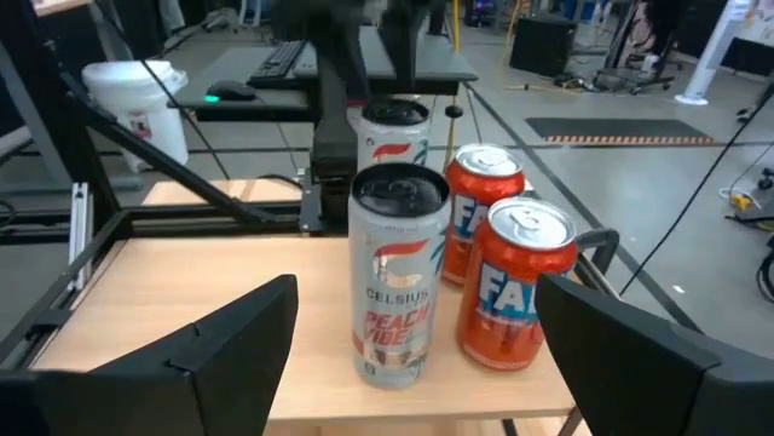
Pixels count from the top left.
Prompt: Could you tell me how far to the left or right the orange can at (525,246) is from the fingers?
Response: 7.7 cm to the right or so.

Prompt: What's the depth of the orange can at (525,246) in this frame?
Response: That's 23.8 cm.

Prompt: What's the camera depth reading for the silver canned beverage at (399,199)?
Response: Its depth is about 21.0 cm.

